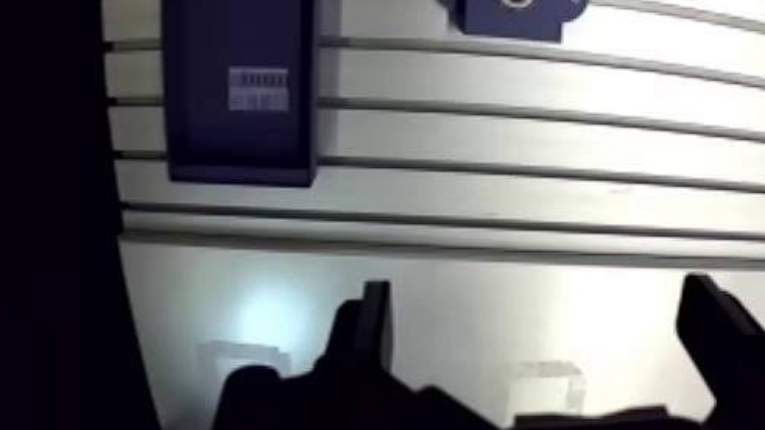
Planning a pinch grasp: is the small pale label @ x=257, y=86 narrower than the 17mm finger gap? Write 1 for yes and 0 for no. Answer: 0
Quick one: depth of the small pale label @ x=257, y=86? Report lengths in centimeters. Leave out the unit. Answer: 46.1
